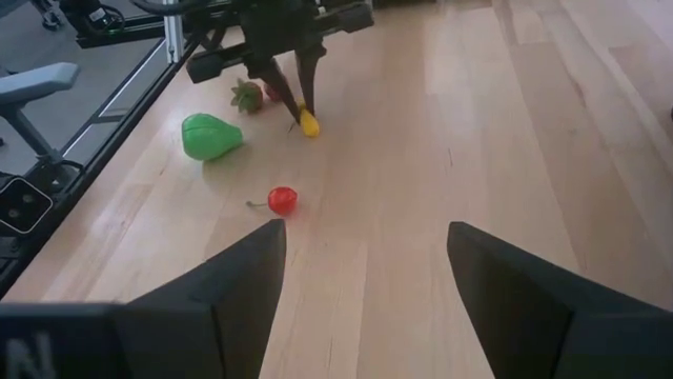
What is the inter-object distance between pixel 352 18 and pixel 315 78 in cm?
12.2

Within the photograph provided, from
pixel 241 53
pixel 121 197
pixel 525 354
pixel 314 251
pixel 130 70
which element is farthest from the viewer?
pixel 130 70

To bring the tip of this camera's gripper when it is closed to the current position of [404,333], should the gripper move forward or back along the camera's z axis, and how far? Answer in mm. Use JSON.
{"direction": "forward", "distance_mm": 109}

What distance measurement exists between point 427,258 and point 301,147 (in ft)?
0.577

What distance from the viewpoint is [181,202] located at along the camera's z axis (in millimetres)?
340

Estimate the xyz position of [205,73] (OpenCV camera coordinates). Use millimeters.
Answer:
(-124, -109, 325)

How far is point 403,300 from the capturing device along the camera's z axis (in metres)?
0.232

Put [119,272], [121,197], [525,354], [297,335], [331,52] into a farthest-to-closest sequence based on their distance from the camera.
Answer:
1. [331,52]
2. [121,197]
3. [119,272]
4. [297,335]
5. [525,354]

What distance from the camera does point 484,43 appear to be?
415 millimetres

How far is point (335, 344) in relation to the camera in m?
0.221

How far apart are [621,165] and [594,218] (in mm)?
61

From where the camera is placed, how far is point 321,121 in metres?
0.379

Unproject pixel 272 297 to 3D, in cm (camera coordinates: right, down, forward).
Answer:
(-1.6, 2.9, 9.0)

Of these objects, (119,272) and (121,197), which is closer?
(119,272)

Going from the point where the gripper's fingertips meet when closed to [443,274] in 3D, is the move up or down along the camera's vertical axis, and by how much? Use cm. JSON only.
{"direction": "down", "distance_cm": 4.2}

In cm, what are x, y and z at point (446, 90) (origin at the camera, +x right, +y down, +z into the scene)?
(12.2, -10.6, 37.1)

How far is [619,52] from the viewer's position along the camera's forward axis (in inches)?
13.88

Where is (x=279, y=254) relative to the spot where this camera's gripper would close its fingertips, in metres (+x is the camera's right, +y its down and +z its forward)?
(-0.026, 0.000, -0.016)

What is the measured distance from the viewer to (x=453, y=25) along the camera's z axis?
45.6 cm

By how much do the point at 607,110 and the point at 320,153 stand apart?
0.267m

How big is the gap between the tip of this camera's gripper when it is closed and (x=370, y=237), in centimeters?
16.2

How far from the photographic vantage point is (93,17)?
0.656m

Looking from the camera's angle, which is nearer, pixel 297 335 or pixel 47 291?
pixel 297 335

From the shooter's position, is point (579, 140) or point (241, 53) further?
point (241, 53)

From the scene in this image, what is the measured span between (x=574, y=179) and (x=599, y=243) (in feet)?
0.192

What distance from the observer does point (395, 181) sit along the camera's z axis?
11.86 inches

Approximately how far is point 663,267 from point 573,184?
0.076m
